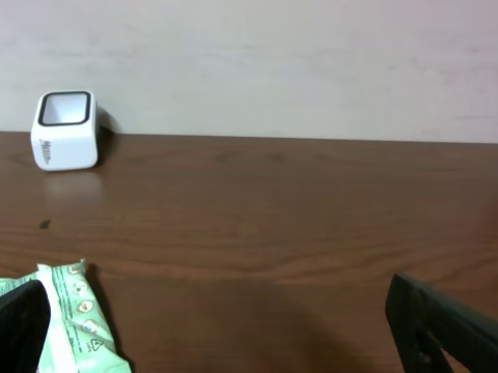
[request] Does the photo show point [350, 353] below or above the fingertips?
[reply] below
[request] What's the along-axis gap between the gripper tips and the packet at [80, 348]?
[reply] 9.2 cm
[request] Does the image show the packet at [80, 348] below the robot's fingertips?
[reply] yes
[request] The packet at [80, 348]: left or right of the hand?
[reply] left
